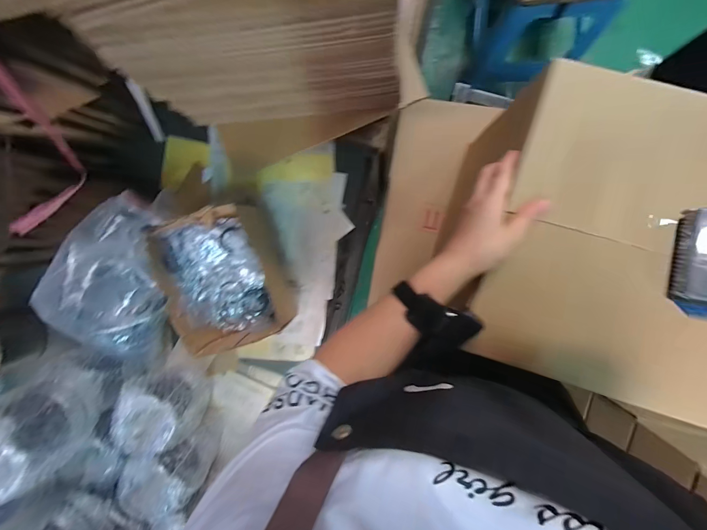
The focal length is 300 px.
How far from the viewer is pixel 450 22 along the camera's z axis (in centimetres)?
113.0

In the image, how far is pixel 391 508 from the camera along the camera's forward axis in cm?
17.1

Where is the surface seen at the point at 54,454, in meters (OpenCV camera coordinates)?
(-0.400, 0.252, 0.406)

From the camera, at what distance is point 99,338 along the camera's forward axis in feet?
1.53

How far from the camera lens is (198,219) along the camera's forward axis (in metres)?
0.47

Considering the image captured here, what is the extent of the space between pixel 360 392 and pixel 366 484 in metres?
0.11

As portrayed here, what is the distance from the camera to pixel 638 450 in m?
0.77

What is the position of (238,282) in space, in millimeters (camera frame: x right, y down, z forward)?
(-190, 29, 504)

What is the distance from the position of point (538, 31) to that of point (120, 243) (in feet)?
4.61

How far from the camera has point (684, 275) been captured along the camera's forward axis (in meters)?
0.18

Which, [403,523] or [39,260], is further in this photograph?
[39,260]

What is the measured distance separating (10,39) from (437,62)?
1251 mm

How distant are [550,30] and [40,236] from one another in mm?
1529

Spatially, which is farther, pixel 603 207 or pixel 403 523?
pixel 603 207

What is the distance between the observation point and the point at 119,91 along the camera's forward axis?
15.98 inches

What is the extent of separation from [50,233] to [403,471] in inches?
23.97

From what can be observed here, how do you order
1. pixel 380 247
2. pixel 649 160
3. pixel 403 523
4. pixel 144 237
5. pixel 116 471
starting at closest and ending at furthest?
pixel 403 523
pixel 649 160
pixel 144 237
pixel 116 471
pixel 380 247

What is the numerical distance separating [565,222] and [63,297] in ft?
2.17

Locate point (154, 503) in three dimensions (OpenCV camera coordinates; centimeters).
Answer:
(-31.4, 37.7, 48.0)

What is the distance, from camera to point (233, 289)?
0.51 metres

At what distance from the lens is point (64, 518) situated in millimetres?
447

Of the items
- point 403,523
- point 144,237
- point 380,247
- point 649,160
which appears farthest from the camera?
point 380,247

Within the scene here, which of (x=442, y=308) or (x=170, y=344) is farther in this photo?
(x=170, y=344)
